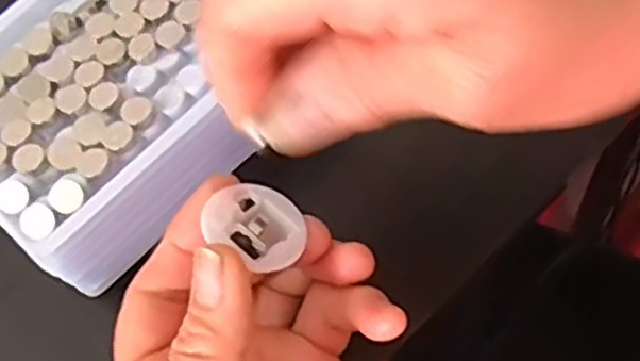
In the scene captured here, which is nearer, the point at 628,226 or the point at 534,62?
the point at 534,62

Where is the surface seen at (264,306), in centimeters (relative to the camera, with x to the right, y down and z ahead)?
(-2.0, 4.5, 27.7)

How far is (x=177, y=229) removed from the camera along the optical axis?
0.256 metres

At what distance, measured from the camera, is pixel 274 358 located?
0.865 feet

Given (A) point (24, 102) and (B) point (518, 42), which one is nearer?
(B) point (518, 42)

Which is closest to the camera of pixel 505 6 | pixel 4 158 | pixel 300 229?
pixel 505 6

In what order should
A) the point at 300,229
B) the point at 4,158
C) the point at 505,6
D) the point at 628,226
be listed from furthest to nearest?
the point at 628,226 > the point at 4,158 > the point at 300,229 > the point at 505,6

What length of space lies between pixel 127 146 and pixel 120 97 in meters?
0.021

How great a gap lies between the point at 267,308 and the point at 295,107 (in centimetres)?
9.6

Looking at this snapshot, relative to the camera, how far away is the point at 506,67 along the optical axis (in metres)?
0.165

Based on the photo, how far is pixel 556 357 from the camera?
1.763ft

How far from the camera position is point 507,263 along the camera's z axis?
1.818ft

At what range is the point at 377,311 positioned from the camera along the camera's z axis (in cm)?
24.3

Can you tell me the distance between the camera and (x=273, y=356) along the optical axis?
26.4cm

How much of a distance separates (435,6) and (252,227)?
11.4cm

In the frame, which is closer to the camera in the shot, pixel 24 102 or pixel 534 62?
pixel 534 62

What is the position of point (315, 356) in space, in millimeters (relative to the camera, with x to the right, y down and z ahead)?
(-2, 60, 265)

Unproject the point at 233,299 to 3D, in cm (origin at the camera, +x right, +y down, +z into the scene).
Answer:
(-2.5, 3.4, 22.5)

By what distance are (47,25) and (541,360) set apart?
396 millimetres

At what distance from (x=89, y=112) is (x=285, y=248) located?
0.093 metres

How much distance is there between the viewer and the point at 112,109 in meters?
0.285

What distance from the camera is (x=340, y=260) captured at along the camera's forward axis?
0.836ft
